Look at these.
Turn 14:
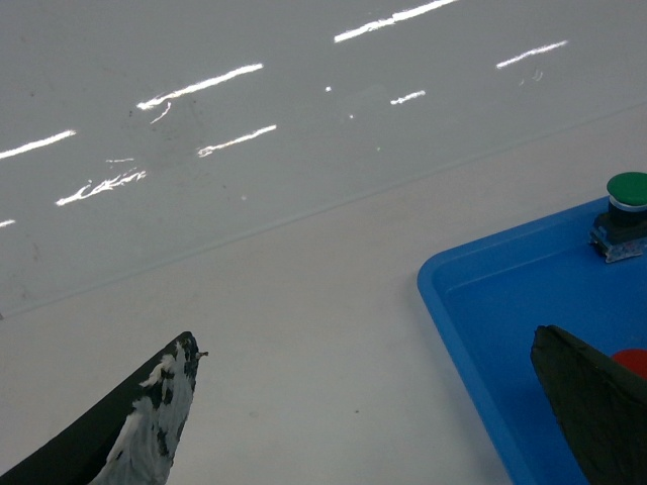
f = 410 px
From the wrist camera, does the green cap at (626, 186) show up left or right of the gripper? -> right
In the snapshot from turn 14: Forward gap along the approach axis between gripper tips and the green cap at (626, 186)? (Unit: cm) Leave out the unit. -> 22.7
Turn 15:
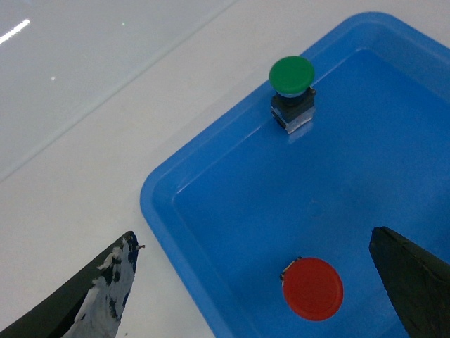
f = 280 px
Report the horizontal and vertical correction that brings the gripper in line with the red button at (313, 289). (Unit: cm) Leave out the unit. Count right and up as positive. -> +4.3, -8.3
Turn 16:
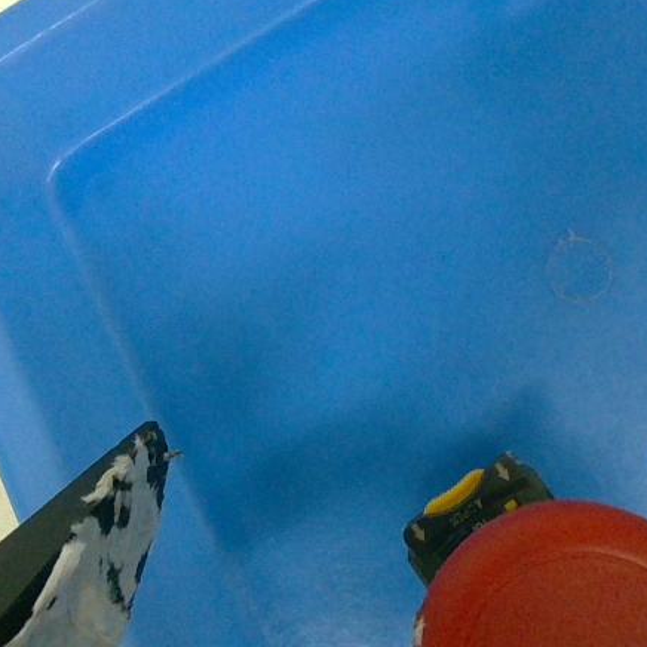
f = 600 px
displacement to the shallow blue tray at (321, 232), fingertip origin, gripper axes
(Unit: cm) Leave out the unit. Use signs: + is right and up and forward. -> -2.0, +0.9, +6.8
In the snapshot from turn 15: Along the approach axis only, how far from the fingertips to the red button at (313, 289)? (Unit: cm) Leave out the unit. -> 4.4
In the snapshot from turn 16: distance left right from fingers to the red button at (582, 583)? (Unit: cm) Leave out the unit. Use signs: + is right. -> +1.5
